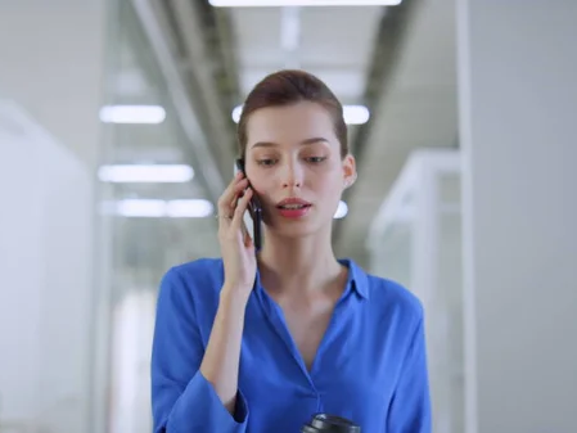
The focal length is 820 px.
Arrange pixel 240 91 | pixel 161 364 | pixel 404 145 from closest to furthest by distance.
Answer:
pixel 161 364 < pixel 240 91 < pixel 404 145

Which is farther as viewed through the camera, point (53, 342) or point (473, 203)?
point (53, 342)

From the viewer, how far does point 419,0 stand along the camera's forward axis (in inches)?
190

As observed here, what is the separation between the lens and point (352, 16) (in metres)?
5.03

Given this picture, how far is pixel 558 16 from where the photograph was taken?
8.92 feet

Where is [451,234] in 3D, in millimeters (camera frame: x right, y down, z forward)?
(998, 110, 4998)

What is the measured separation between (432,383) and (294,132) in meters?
3.70

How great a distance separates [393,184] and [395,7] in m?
2.51

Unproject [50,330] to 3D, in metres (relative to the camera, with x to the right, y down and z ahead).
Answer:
(-0.96, 0.46, 3.32)

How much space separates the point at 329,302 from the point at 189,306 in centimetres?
22

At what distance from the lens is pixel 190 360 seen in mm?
1183

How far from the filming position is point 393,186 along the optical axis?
697 cm

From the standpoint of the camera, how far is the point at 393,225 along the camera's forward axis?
6654 mm

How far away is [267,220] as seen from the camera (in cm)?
124

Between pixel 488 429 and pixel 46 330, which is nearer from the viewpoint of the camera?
pixel 488 429

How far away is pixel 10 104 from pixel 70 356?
1.13 metres

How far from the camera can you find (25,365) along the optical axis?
309 centimetres

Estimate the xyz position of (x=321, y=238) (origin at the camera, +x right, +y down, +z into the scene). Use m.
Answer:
(0.05, 0.03, 1.27)

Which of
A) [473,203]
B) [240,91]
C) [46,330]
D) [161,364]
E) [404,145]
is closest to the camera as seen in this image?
[161,364]

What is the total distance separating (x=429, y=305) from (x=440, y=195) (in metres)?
0.70

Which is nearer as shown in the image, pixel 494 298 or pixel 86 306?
pixel 494 298

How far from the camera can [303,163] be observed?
48.6 inches

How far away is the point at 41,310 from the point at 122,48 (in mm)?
1617
